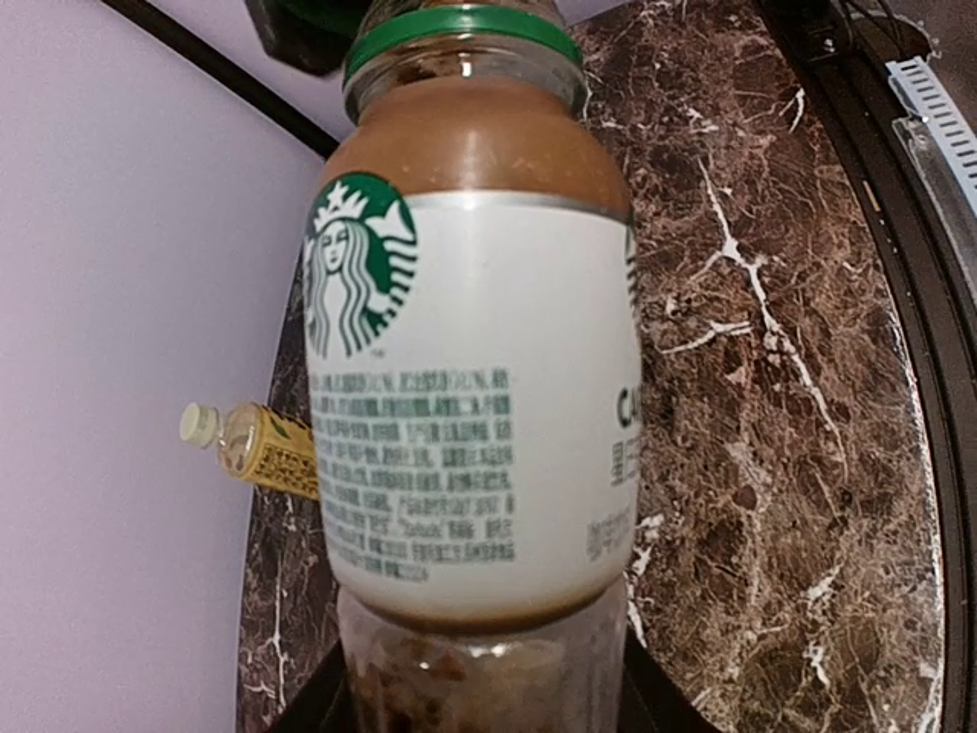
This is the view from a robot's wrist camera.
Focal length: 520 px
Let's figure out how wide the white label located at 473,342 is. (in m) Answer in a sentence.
The span of the white label located at 473,342 from edge to edge is 0.042 meters.
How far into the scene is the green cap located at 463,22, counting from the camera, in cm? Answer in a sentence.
Seen from the camera, the green cap located at 463,22 lies at a depth of 6.1 centimeters.
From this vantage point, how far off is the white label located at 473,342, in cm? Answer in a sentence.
The distance from the camera to the white label located at 473,342 is 5.3 centimeters.
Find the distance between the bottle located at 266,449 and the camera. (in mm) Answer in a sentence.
Measured from the camera, the bottle located at 266,449 is 361 millimeters away.
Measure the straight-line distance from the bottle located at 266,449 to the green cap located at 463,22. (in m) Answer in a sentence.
The green cap located at 463,22 lies at a distance from the bottle located at 266,449 of about 0.353 meters.
